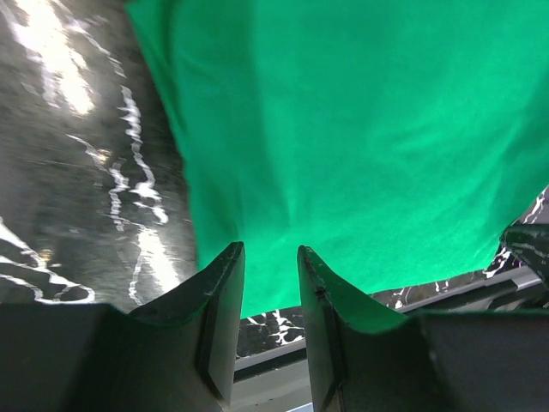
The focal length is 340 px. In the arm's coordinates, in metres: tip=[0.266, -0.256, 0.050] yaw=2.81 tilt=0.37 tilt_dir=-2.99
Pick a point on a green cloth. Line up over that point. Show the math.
Green cloth: pixel (369, 132)
Where the gripper would land: (261, 229)
Offset right in the image ≈ 0.043 m
Offset up in the image ≈ 0.049 m
Image right, in the arm's axes = (cos(yaw), sin(yaw)) = (cos(2.81), sin(2.81)) = (-0.946, 0.326)
Image up, in the arm's axes = (-sin(yaw), cos(yaw)) = (-0.326, -0.946)
Move = offset right * image right + offset up * image up = 0.043 * (-0.946, 0.326) + 0.049 * (-0.326, -0.946) = (-0.057, -0.032) m
Target = tip + move = (0.266, -0.256) + (-0.057, -0.032) = (0.209, -0.288) m
Distance to move = sqrt((-0.057)^2 + (-0.032)^2) = 0.065 m
Already lined up (within 0.02 m)? 0.065 >= 0.02, so no
